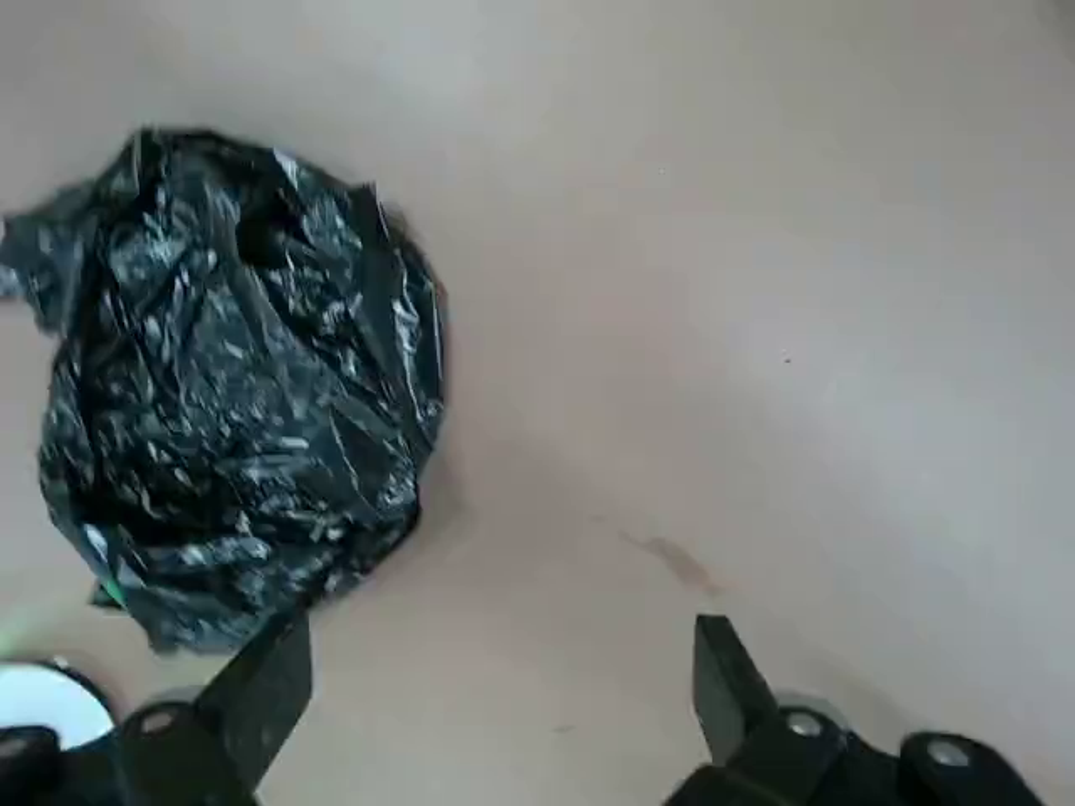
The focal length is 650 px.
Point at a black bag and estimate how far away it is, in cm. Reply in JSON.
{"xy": [244, 314], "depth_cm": 42.1}
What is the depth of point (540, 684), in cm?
60.1
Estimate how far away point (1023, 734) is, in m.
0.606
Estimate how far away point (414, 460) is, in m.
0.477
